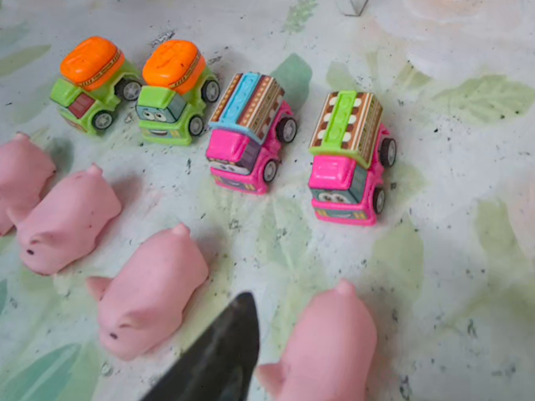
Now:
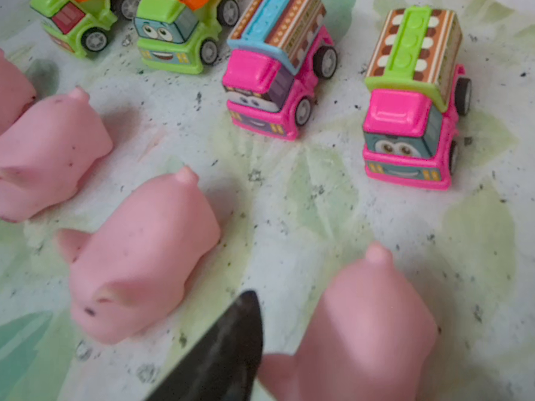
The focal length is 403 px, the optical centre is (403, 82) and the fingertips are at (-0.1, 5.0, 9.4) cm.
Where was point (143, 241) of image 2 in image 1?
[151, 280]
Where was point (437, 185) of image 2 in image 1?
[367, 222]
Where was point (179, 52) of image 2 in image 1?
[172, 129]
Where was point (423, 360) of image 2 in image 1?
[371, 356]
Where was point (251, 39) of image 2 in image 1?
[226, 121]
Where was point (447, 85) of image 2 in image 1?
[368, 149]
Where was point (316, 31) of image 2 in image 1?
[277, 108]
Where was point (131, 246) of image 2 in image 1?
[143, 285]
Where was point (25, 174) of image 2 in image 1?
[56, 237]
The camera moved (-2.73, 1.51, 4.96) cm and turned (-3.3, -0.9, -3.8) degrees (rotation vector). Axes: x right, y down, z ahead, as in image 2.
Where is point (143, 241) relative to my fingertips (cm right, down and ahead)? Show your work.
In image 1: (151, 280)
Lens distortion: small, but non-square pixels can throw off triangulation
Estimated depth ≈ 11.9 cm
Right of the camera ≈ -7.7 cm
Down from the camera ≈ 4.4 cm
From the fingertips = (right, down, depth) - fingertips = (-7.7, 4.4, 11.9) - (-0.1, 5.0, 9.4) = (-7.6, -0.6, 2.5) cm
Between the fingers? no
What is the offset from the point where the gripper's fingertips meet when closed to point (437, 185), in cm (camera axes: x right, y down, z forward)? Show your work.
In image 1: (367, 222)
Lens distortion: small
With the camera's turn undone = (367, 222) rotated by (3.3, 0.9, 3.8) degrees = (366, 194)
Shift in x = 366 - 437 = -71 px
Pixels from centre = 366 - 403 = -37 px
Depth = (focal length * move right - pixels from centre * move ahead) / shift = (403 * (-2.73) - (-37) * 4.96) / (-71) = (-1100.19 - (-183.52)) / (-71) = -916.67 / (-71) = 12.9 cm
Right of the camera ≈ 1.1 cm
Down from the camera ≈ 3.1 cm
From the fingertips = (right, down, depth) - fingertips = (1.1, 3.1, 12.9) - (-0.1, 5.0, 9.4) = (1.2, -1.9, 3.5) cm
Between the fingers? no
